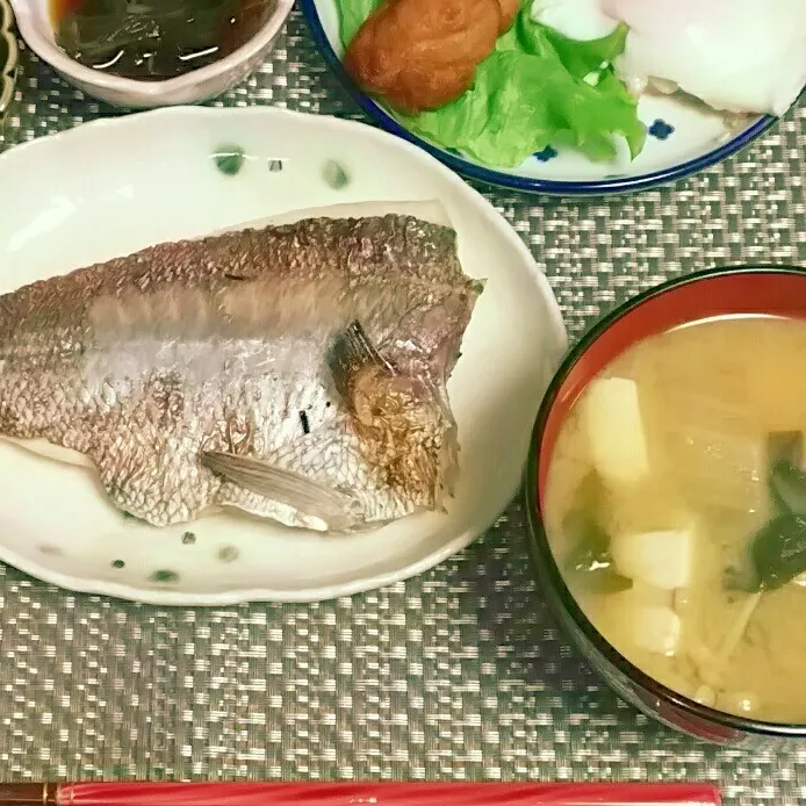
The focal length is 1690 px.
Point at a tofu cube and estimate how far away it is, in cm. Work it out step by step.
Position in the image: (616, 431)
Opposite edges: (605, 379), (626, 487)
Span in pixels = √((626 - 605)² + (487 - 379)²) = 110 px
Physical span ≈ 2.6 cm
Distance from the camera = focal length · physical span / span in pixels = 1690 · 2.6 / 110 = 39.9 cm
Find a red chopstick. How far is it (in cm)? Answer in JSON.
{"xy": [317, 801], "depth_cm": 40.8}
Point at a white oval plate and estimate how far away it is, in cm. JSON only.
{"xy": [199, 200], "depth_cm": 48.0}
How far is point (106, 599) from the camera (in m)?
0.438
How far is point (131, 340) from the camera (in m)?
0.445
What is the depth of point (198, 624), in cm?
43.7
